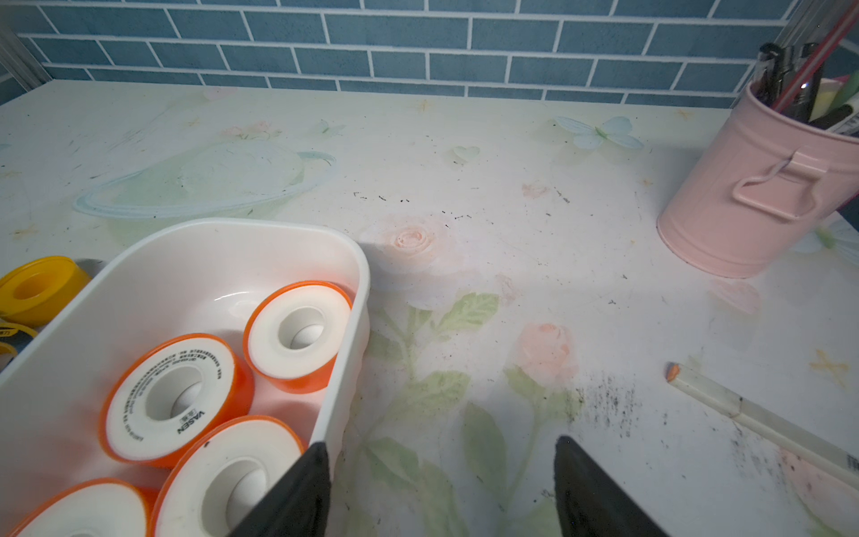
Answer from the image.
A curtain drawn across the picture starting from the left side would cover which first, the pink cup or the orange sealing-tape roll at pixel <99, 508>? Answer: The orange sealing-tape roll.
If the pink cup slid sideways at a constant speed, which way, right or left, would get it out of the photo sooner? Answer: Right.
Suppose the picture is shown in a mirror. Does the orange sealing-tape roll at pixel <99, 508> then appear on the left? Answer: No.
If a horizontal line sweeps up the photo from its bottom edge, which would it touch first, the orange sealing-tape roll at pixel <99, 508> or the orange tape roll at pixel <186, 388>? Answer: The orange sealing-tape roll.
